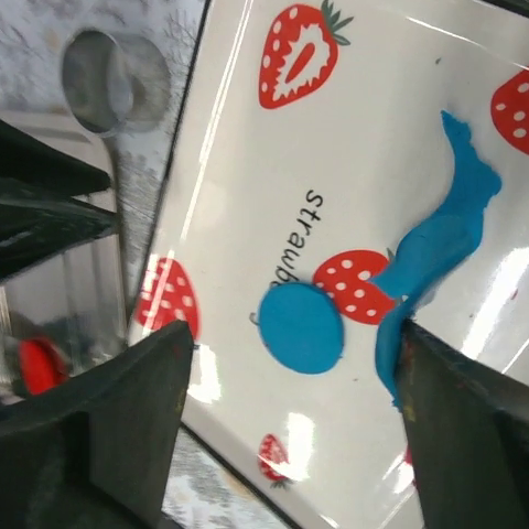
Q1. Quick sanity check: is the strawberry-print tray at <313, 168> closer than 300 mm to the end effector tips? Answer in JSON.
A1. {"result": true}

